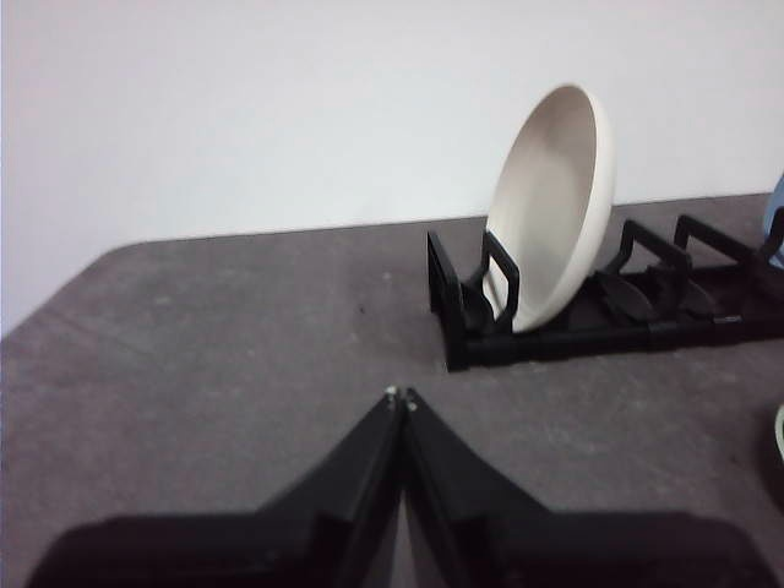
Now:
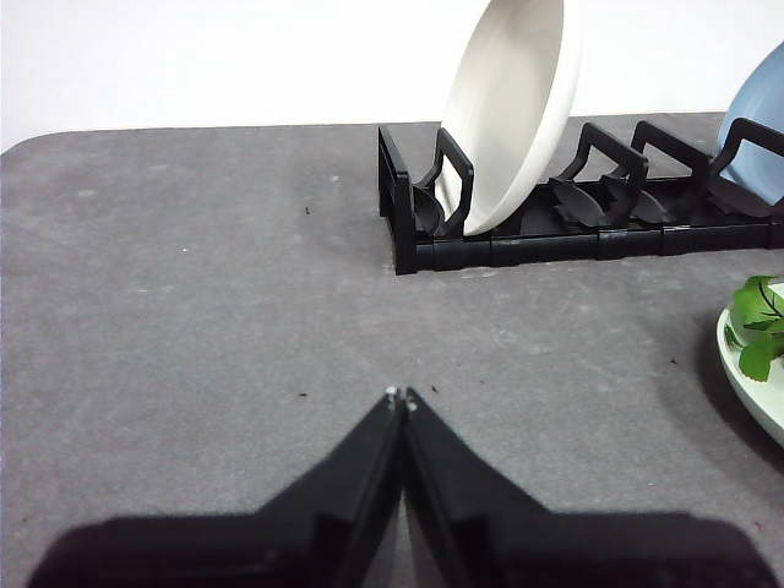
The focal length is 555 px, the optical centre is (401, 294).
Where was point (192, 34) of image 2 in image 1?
[259, 153]
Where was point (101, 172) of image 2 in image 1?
[176, 279]
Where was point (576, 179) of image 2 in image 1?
[622, 271]
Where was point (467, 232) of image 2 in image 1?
[516, 328]
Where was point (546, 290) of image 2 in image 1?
[598, 386]
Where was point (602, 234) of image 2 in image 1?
[651, 327]
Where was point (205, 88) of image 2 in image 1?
[268, 199]
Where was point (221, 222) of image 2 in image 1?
[283, 324]
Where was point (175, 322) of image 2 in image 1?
[243, 425]
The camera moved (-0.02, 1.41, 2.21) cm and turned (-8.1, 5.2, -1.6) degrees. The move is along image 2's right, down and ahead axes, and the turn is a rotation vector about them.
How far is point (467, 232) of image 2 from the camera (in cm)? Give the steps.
Same point in image 1: (516, 328)
Lens distortion: small
With the camera's turn undone = (516, 328) rotated by (8.1, -5.2, 1.6) degrees = (464, 252)
Shift in y = 252 − 232 = 20 px
Pixels from centre = 252 − 294 = -42 px
Depth = (focal length × move down − pixels from centre × move ahead) / shift = (555 × 1.41 − (-42) × 2.21) / 20 = (782.55 − (-92.82)) / 20 = 875.37 / 20 = 43.8 cm
